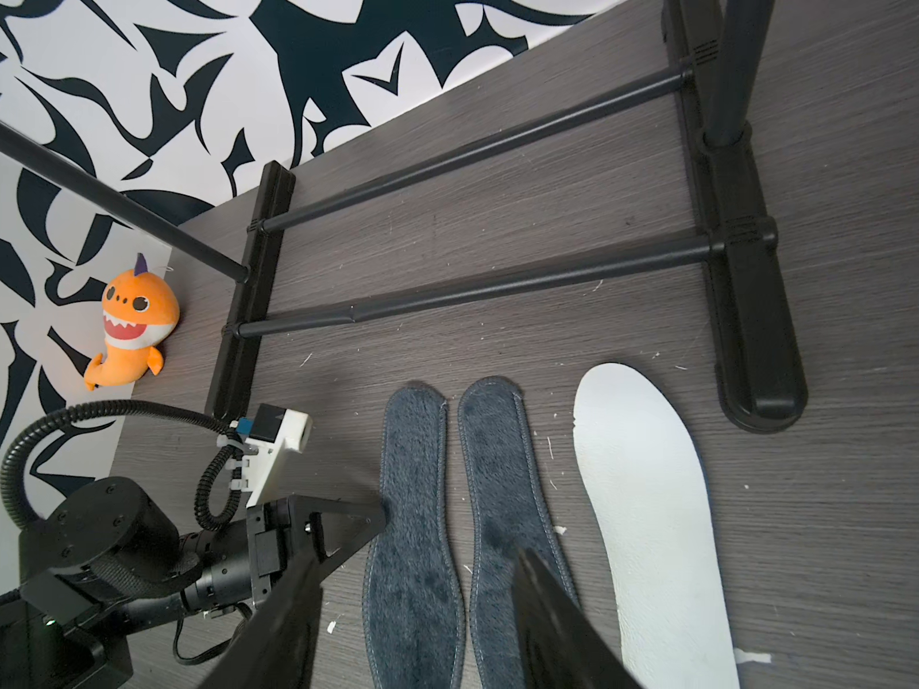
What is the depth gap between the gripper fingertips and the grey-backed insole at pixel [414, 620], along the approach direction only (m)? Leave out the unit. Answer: 0.128
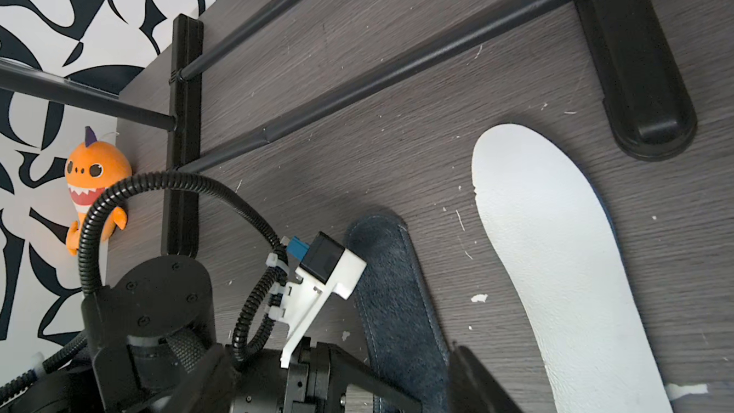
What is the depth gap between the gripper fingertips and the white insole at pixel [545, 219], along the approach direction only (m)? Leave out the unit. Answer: 0.146
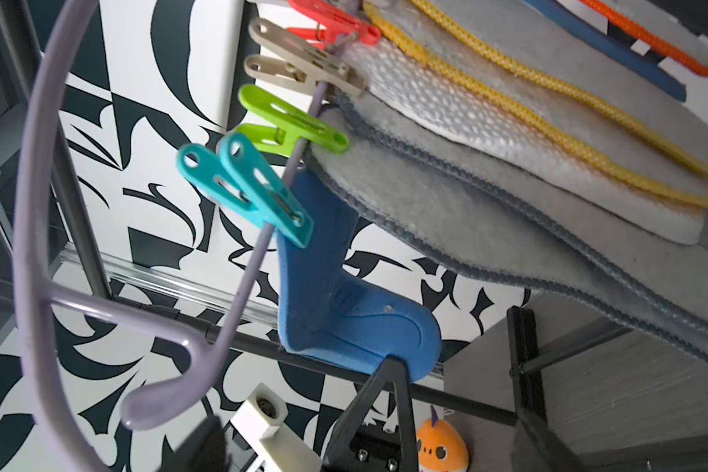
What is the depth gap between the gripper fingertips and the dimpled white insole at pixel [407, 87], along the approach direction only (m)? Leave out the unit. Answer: 0.134
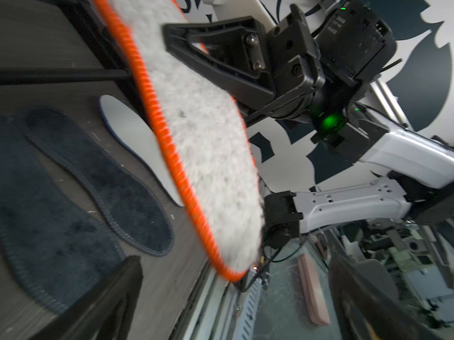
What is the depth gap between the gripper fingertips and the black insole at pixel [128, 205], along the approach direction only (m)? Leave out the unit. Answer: 0.162
